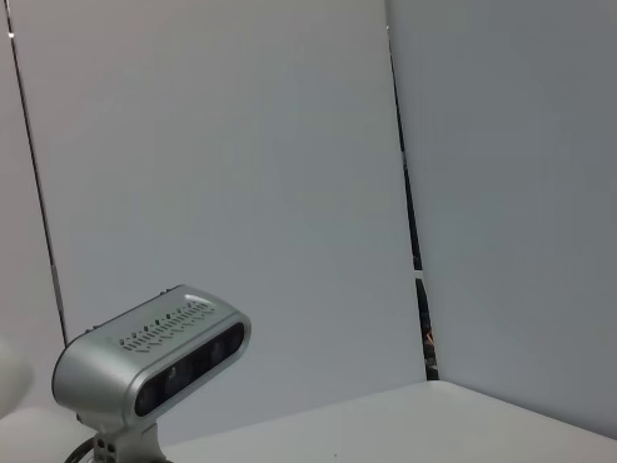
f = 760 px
Prompt: In this image, which is closer: pixel 454,361 or pixel 546,353? Tell me briefly.
Response: Closer: pixel 546,353

Prompt: What's the distance between pixel 354,128 and pixel 602,99? Tell me briefly.
Response: That's roughly 30 centimeters.

Prompt: Could you work out the distance between pixel 317,41 and pixel 454,361? Tell me briefly.
Response: Straight line: 39 centimeters.

Prompt: Is pixel 305,458 less than 33 centimeters from the camera? (Y/N)
Response: N.

Prompt: How far away from the viewer does pixel 457,393 sit? Tell me briefly.
Response: It's 85 centimeters away.

Prompt: Find the distance between pixel 602,99 and the camera. Tell me briefly.
Response: Roughly 63 centimeters from the viewpoint.

